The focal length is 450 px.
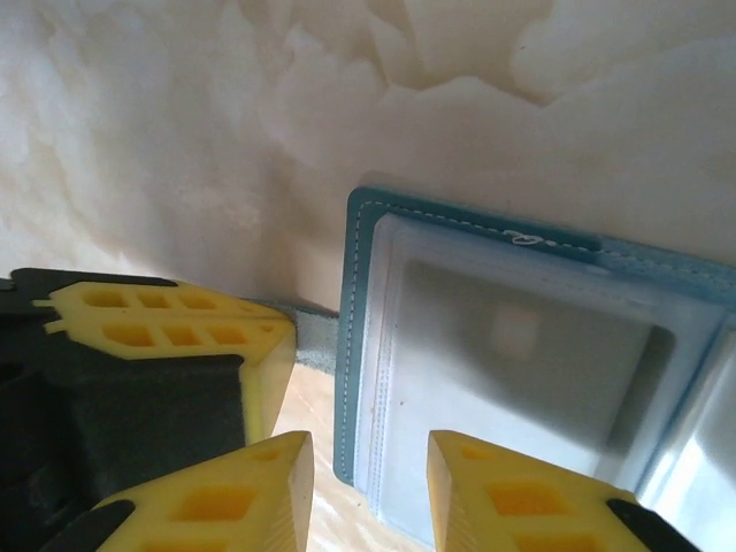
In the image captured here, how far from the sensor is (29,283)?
10.7cm

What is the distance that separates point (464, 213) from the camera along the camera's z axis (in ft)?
0.332

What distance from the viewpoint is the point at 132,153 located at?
0.157 m

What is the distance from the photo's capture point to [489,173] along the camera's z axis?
98 mm

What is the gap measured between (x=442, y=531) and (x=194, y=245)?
122 millimetres

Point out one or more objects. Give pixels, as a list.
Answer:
- small white thread knot (518, 238)

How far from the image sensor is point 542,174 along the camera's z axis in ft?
0.303

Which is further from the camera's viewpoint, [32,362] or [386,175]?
[386,175]

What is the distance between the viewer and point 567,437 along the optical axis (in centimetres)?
9.7

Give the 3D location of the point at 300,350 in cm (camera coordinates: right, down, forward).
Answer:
(-2.2, 2.3, 14.8)

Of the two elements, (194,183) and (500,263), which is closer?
(500,263)

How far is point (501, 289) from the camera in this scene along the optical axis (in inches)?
3.68

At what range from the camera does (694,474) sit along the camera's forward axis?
0.296 feet

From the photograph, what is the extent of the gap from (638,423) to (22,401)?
11.4cm

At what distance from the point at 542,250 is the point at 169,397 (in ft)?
0.269

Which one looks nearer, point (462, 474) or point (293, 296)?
point (462, 474)

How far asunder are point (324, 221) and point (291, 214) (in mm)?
12

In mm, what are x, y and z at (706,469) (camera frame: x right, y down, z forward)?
(67, 37, 88)
